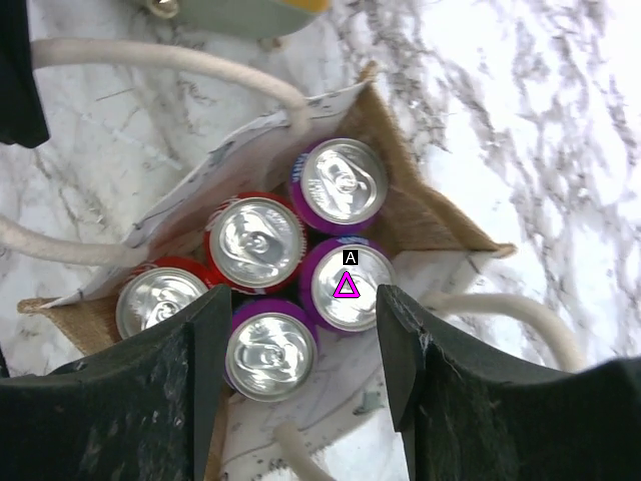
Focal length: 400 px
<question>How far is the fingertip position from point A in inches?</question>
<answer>4 inches</answer>
